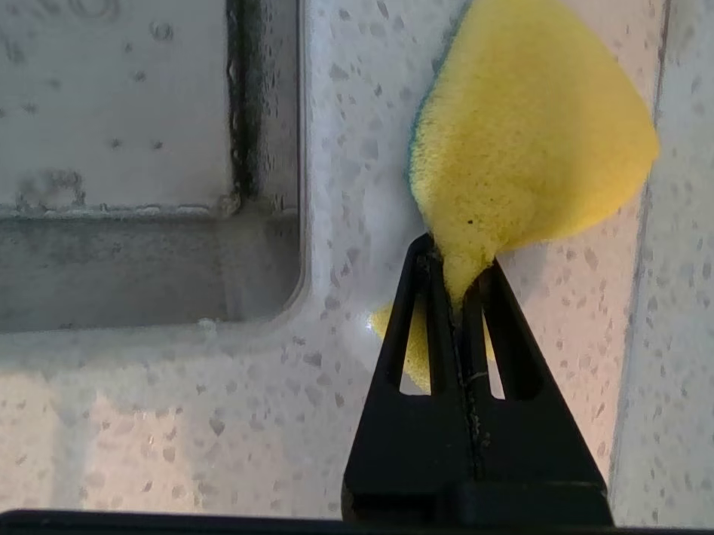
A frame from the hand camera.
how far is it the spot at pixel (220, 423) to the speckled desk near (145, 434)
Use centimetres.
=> 1.6 centimetres
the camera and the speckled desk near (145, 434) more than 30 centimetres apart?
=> no
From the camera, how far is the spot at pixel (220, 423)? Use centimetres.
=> 12.0 centimetres
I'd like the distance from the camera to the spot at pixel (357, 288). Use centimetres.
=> 12.3 centimetres
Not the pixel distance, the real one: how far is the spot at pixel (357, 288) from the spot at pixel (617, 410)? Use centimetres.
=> 9.5 centimetres
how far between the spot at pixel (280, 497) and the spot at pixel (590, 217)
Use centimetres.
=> 10.8 centimetres
